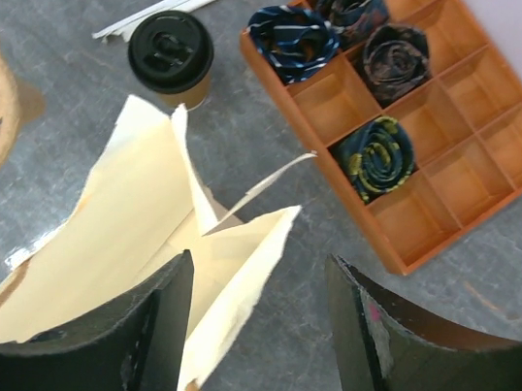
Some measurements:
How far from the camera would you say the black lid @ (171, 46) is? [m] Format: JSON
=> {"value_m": 0.38}
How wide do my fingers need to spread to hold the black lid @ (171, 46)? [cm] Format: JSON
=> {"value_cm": 9}
